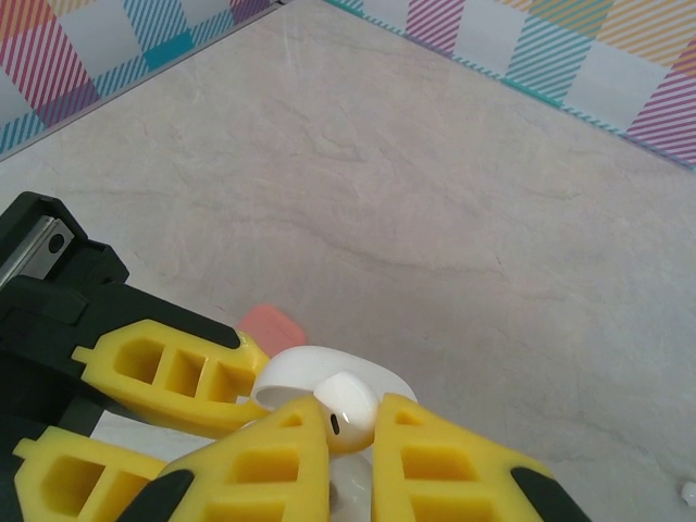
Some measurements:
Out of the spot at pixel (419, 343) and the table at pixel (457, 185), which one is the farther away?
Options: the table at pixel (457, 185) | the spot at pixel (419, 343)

the table at pixel (457, 185)

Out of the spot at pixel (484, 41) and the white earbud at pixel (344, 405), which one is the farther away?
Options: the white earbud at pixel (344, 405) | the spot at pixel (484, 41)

the spot at pixel (484, 41)

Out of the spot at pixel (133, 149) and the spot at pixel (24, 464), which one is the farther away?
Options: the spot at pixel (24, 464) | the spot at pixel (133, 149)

the spot at pixel (133, 149)

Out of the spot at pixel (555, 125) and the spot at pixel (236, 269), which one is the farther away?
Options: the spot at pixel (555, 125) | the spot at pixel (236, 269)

the spot at pixel (555, 125)

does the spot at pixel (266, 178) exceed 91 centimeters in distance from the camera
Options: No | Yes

No

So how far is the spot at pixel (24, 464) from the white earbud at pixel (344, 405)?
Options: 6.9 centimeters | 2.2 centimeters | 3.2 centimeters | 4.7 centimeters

6.9 centimeters

